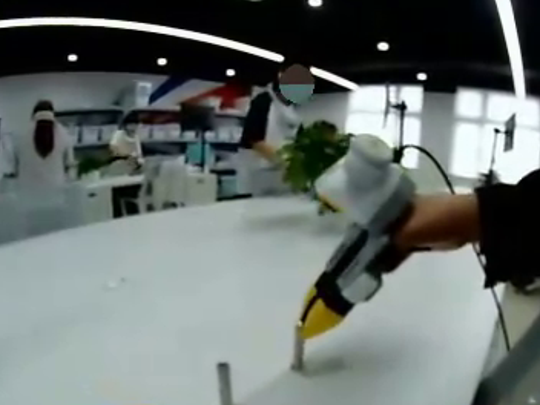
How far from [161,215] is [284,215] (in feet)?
1.569

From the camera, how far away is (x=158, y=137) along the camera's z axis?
4950 millimetres

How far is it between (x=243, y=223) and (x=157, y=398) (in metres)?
0.839

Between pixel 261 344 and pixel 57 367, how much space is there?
0.268 metres

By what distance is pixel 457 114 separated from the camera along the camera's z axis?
420.9 cm

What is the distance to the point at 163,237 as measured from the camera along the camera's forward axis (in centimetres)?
90.8

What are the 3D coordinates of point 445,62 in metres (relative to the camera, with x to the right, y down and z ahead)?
(2.330, -2.116, 3.829)

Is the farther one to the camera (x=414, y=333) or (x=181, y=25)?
(x=181, y=25)

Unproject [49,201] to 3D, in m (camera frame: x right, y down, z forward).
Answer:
(-1.493, -0.085, 1.843)

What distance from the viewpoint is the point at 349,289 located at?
27.7cm

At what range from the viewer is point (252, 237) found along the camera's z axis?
0.907 m

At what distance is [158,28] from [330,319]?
413.1 centimetres

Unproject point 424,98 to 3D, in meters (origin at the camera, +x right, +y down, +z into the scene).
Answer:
(2.318, -1.732, 4.551)

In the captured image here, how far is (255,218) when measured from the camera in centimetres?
117.5

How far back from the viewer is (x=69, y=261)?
683 millimetres

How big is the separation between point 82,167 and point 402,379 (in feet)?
12.914

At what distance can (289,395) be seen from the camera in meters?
0.281

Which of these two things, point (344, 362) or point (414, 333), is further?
point (414, 333)

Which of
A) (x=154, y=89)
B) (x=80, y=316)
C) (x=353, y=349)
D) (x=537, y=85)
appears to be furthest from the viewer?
(x=154, y=89)

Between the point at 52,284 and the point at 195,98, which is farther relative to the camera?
the point at 195,98

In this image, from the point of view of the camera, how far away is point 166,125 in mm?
5016

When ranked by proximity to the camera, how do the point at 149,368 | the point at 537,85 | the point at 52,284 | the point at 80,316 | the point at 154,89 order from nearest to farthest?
the point at 149,368 < the point at 80,316 < the point at 52,284 < the point at 537,85 < the point at 154,89

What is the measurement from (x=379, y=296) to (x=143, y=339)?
0.383 metres
